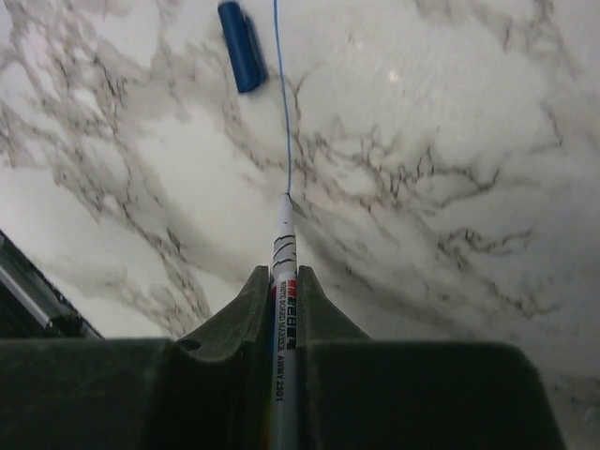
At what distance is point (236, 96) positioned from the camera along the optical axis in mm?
185

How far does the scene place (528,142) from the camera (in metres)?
0.141

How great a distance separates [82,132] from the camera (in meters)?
0.230

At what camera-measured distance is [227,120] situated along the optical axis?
18.9 cm

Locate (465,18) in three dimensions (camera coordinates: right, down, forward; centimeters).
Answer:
(6.4, -8.2, 14.2)

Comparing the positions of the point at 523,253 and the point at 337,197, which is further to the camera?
the point at 337,197

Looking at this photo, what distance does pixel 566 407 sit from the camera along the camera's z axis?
15.1 centimetres

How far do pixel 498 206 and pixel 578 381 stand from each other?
0.255 feet

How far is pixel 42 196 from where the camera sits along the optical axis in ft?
0.836

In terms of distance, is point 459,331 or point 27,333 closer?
point 459,331

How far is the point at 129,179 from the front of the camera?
8.71 inches

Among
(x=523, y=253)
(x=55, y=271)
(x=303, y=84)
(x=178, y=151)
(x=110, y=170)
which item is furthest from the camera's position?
(x=55, y=271)

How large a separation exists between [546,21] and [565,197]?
0.065m

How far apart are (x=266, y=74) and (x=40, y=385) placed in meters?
0.169

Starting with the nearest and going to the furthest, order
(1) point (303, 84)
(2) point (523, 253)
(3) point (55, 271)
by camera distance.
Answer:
1. (2) point (523, 253)
2. (1) point (303, 84)
3. (3) point (55, 271)

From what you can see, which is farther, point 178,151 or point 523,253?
point 178,151

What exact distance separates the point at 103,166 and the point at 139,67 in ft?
0.213

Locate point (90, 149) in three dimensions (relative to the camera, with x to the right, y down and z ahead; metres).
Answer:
(-0.134, -0.049, 0.230)

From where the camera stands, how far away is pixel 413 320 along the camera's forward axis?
169 mm

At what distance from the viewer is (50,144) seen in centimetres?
24.3

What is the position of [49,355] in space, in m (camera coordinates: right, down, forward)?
(-0.024, 0.012, 0.035)

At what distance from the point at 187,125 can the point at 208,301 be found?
0.327 ft

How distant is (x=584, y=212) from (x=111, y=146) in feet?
0.798
